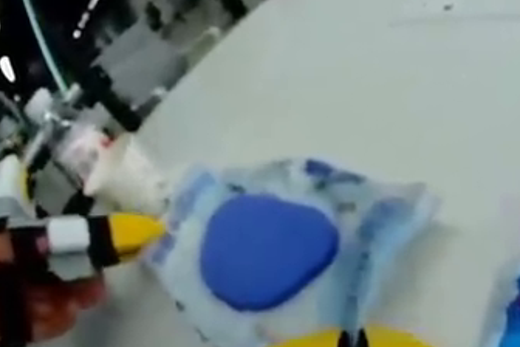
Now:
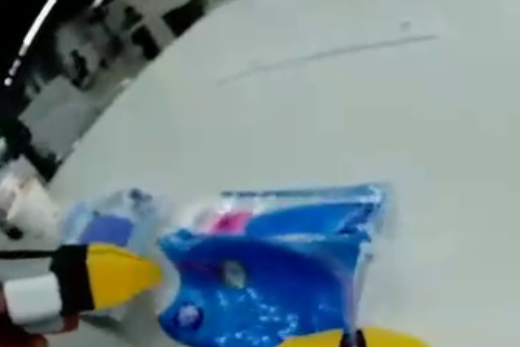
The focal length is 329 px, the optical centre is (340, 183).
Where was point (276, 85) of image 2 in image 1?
[504, 42]
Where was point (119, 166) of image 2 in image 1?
[256, 122]
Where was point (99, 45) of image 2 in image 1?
out of view
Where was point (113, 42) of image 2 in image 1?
out of view
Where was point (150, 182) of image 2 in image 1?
[332, 150]
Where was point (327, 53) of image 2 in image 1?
out of view
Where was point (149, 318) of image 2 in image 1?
out of view
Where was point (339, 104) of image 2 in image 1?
out of view
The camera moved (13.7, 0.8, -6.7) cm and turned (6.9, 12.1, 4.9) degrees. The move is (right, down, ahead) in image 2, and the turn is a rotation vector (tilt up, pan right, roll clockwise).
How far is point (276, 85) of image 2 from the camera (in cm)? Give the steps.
Match in image 1: (504, 42)
Lens distortion: too large to triangulate
Estimated depth ≈ 32.4 cm
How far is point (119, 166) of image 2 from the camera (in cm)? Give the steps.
Match in image 1: (256, 122)
Lens distortion: too large to triangulate
Estimated depth ≈ 35.7 cm
